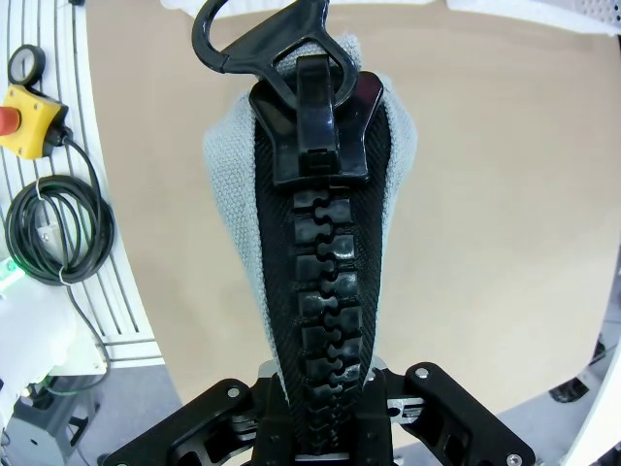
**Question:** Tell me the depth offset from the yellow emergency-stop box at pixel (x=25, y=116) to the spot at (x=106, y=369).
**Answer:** Just about 15.6 centimetres.

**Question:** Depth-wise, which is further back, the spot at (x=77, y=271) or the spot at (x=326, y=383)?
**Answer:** The farther one is the spot at (x=77, y=271).

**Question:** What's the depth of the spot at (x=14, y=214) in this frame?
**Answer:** 34.6 centimetres from the camera.

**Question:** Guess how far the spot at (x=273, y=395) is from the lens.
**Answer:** It's roughly 9.5 centimetres from the lens.

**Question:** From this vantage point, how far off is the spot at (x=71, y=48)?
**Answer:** I'd say 32.7 centimetres.

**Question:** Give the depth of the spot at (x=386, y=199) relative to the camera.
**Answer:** About 8.1 centimetres.

